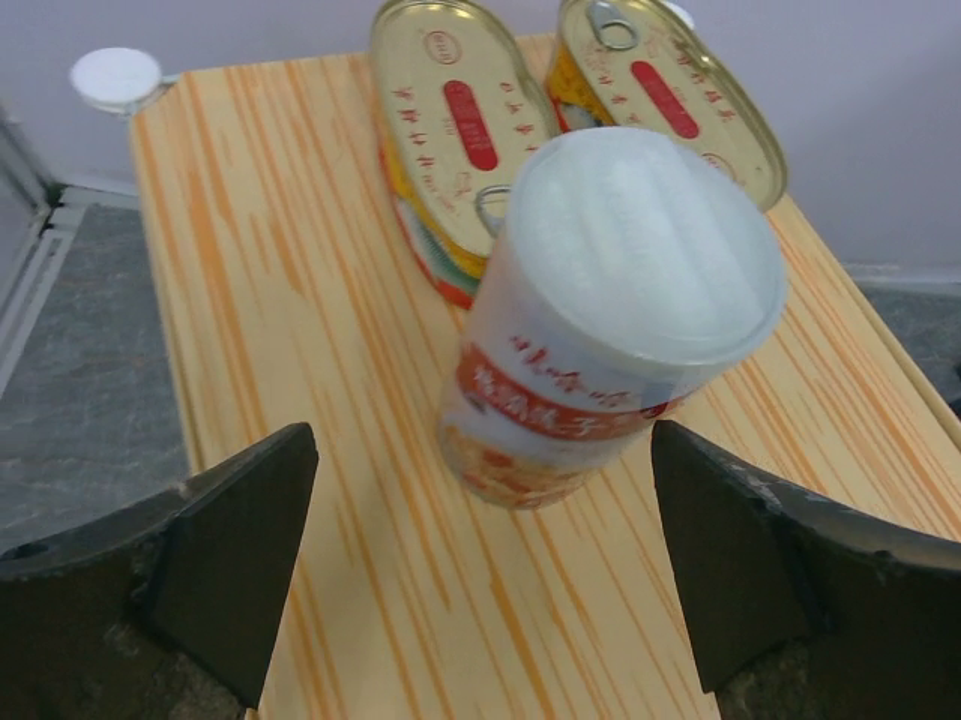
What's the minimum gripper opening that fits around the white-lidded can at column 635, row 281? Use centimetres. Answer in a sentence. The physical width of the white-lidded can at column 635, row 281 comes out to 5.8 centimetres.
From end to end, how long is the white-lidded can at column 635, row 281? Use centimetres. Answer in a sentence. Judging from the image, the white-lidded can at column 635, row 281 is about 10.8 centimetres long.
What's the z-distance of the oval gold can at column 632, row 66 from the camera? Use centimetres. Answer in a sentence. The depth of the oval gold can at column 632, row 66 is 27.7 centimetres.
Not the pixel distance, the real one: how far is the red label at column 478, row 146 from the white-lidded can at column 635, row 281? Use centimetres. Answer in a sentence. Between the red label at column 478, row 146 and the white-lidded can at column 635, row 281, the distance is 14.3 centimetres.
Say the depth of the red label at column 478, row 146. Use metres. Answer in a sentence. Seen from the camera, the red label at column 478, row 146 lies at a depth of 0.240 metres.
